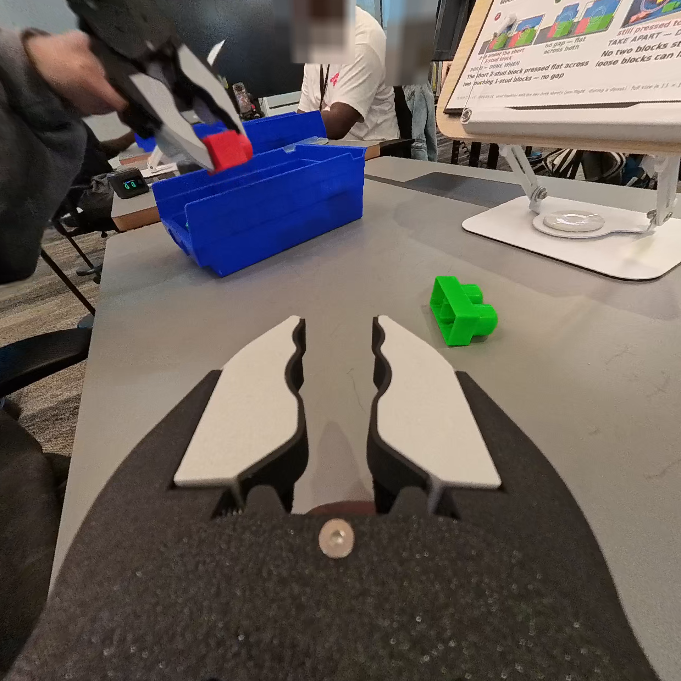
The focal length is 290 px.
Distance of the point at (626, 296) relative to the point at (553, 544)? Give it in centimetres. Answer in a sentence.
The actual distance between the point at (553, 544) and the point at (626, 296) is close to 31.5 cm.
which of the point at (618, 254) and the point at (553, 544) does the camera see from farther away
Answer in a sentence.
Depth comparison of the point at (618, 254) and the point at (553, 544): the farther is the point at (618, 254).
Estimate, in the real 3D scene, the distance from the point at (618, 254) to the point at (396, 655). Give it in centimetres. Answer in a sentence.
The distance separating the point at (618, 254) and the point at (396, 655) is roughly 41.4 cm.
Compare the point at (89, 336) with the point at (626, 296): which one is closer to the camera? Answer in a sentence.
Of the point at (89, 336) and the point at (626, 296), the one in front from the camera's view is the point at (626, 296).
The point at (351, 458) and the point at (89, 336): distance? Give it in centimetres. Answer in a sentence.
The estimated distance from the point at (89, 336) to the point at (351, 458) is 38.9 cm.
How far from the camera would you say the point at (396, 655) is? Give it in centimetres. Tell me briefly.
The depth of the point at (396, 655) is 3.8 cm.
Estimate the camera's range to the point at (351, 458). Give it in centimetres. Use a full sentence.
The distance from the camera to the point at (351, 458) comes out to 18.4 cm.
